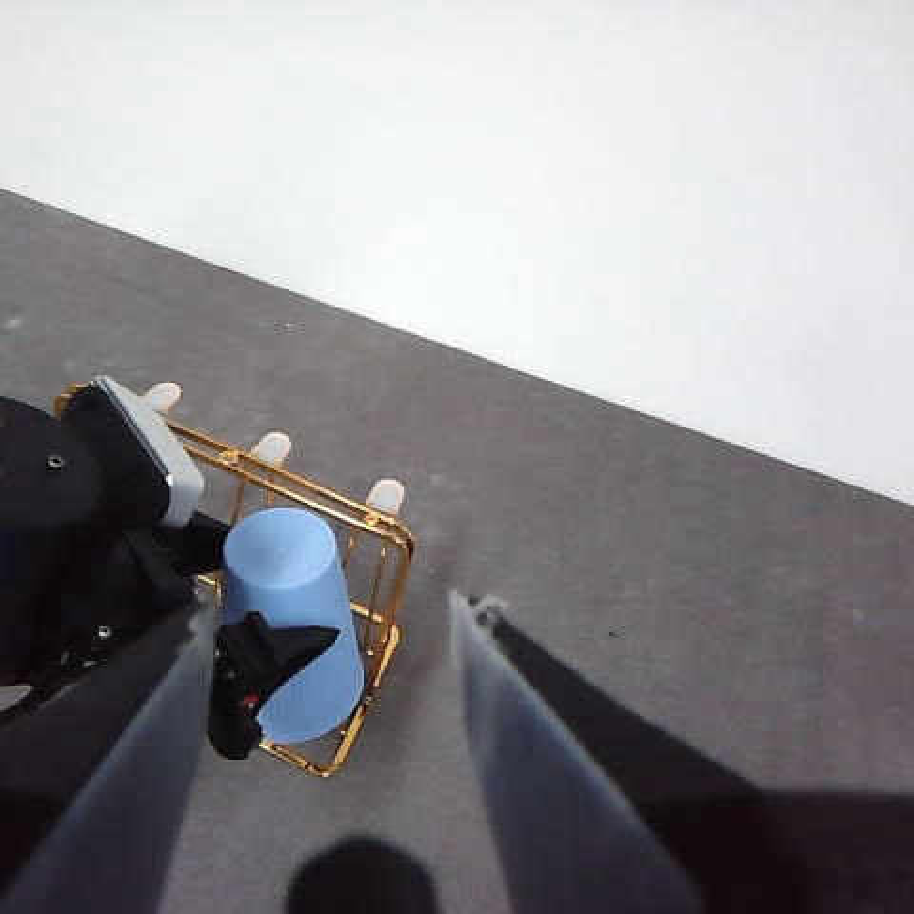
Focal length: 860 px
L/R offset to the rack at pixel x=366, y=524 (mm; count left as positive) = -9
the rack at pixel x=366, y=524 camera distance (mm) = 485
